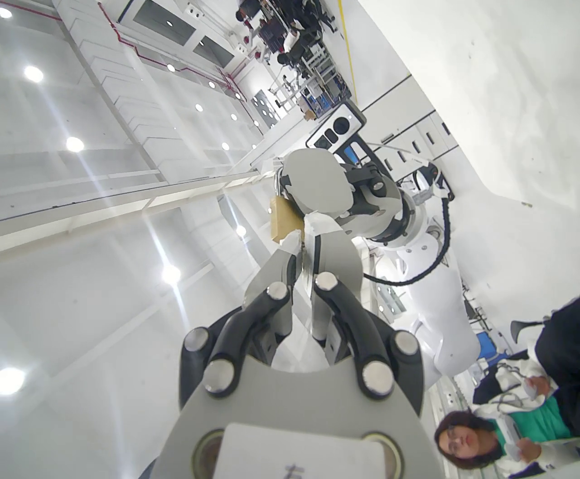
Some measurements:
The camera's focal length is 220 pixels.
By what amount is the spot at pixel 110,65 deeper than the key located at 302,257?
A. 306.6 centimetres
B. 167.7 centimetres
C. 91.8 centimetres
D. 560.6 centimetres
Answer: A
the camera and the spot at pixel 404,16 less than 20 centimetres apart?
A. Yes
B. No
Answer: B
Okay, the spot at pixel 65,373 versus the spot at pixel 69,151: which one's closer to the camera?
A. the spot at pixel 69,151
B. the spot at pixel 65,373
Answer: B
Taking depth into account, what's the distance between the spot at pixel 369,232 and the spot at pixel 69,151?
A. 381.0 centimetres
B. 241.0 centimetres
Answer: A
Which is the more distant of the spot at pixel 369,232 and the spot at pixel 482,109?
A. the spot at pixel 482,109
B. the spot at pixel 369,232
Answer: A
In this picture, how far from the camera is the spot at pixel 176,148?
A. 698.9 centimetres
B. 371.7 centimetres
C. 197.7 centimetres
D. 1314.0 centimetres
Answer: B
